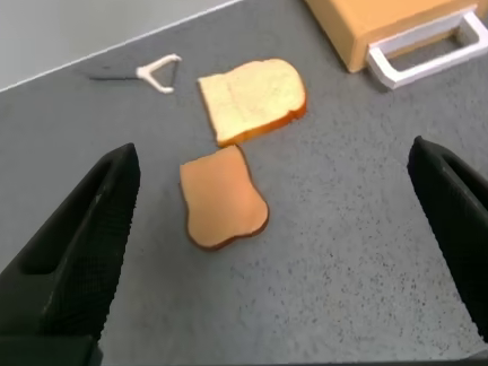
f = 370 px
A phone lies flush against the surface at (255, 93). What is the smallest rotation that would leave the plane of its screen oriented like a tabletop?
Approx. 0 deg

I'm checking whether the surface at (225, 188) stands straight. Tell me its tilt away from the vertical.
Approx. 89 deg

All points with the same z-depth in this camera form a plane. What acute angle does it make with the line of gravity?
Approx. 68 deg

